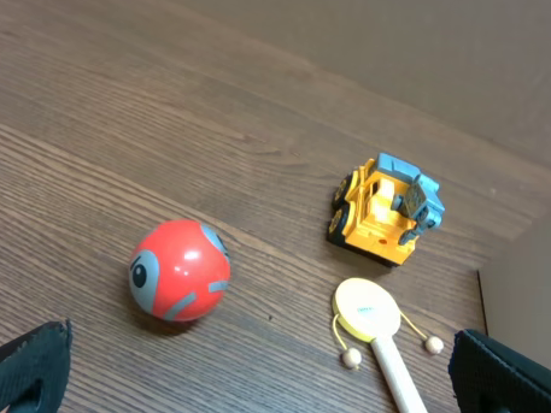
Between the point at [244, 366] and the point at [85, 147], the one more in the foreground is the point at [244, 366].
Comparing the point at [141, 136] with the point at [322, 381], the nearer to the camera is the point at [322, 381].
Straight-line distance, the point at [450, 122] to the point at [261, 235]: 40.9 cm.
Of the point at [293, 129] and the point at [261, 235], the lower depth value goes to the point at [261, 235].
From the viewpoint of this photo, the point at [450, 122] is 58.3 cm away.
